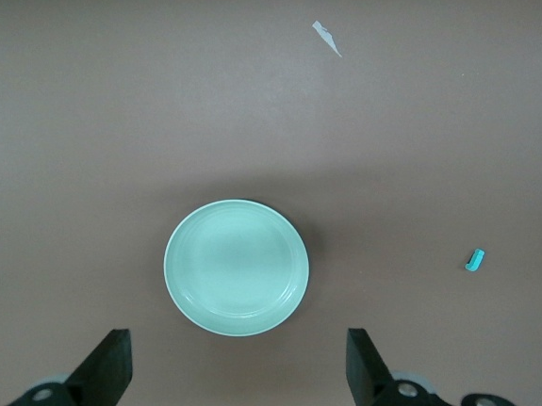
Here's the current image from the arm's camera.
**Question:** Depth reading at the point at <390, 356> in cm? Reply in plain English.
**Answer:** 55.2 cm from the camera.

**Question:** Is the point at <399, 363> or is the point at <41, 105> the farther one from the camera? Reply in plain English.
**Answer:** the point at <399, 363>

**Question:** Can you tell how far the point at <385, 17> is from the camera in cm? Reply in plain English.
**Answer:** Maybe 46.1 cm.

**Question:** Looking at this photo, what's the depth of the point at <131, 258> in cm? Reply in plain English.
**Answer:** That's 52.3 cm.

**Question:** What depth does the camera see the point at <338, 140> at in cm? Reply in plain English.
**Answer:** The point at <338, 140> sits about 49.1 cm away.

